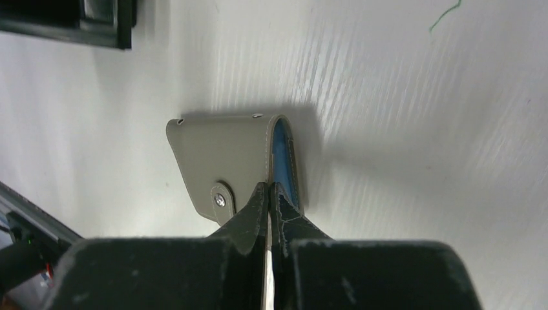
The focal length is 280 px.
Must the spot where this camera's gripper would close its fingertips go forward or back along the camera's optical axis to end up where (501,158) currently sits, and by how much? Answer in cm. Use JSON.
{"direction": "back", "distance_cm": 2.2}

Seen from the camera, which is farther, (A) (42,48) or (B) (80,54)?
(A) (42,48)

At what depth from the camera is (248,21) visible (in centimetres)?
16.7

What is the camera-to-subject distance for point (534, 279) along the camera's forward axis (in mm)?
136

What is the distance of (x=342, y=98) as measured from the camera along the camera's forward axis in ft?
0.506

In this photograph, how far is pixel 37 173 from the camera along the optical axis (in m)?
0.389

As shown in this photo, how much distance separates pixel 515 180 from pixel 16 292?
0.868 meters

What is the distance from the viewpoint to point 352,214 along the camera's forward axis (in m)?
0.173

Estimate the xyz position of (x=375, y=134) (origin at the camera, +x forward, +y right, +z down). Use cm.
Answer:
(15.2, 5.6, -1.2)

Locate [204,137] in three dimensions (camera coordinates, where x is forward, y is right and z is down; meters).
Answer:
(0.182, -0.044, -0.012)

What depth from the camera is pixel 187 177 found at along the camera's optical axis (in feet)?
0.681

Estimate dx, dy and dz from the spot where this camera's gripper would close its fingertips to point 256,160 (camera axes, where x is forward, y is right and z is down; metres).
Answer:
(0.009, -0.007, -0.014)

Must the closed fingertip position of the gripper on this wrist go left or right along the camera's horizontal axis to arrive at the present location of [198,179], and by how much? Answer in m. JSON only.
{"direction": "left", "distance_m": 0.052}

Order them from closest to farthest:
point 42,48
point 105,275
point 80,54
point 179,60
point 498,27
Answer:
point 105,275 → point 498,27 → point 179,60 → point 80,54 → point 42,48

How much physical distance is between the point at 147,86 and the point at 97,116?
0.283ft

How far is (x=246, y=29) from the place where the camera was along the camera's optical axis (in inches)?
6.66

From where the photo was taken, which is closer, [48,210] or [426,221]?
[426,221]

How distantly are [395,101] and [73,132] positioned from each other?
1.078 ft

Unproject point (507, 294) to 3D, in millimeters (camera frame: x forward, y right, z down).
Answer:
(144, 122, 72)

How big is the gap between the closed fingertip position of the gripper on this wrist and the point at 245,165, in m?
0.023

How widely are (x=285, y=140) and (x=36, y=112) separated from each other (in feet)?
1.127

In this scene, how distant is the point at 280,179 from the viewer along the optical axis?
15.9 centimetres

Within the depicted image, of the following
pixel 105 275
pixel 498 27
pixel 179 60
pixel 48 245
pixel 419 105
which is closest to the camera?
pixel 105 275

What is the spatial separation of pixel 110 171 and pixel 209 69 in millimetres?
182

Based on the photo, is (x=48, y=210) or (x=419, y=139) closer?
(x=419, y=139)

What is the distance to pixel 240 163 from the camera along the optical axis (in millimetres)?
167

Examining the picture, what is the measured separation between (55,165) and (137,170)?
0.559 ft
